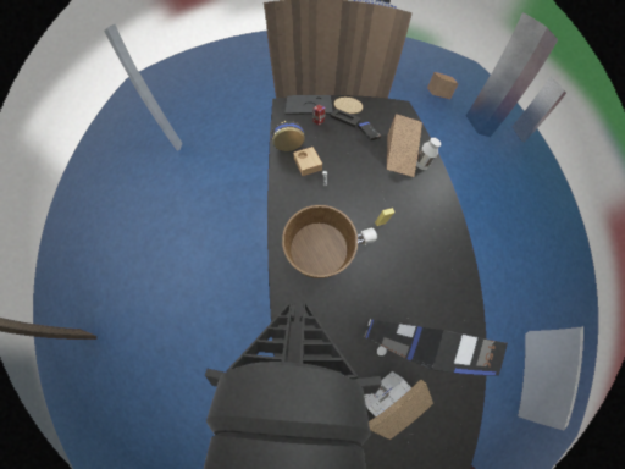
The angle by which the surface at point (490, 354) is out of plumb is 90°.
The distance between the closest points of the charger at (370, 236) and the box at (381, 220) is 0.9 inches.
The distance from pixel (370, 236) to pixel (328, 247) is 3.6 inches.
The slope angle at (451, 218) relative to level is 0°.
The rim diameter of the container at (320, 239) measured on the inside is 5.2 inches.
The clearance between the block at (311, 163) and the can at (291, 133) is 0.9 inches.
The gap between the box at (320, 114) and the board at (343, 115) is 1.1 inches.
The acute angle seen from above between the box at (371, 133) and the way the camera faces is 26°.
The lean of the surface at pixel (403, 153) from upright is 59°.
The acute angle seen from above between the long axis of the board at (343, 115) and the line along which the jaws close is 32°.
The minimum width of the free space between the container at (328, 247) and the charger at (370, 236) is 0.4 inches.
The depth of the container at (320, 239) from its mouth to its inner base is 2.6 inches.
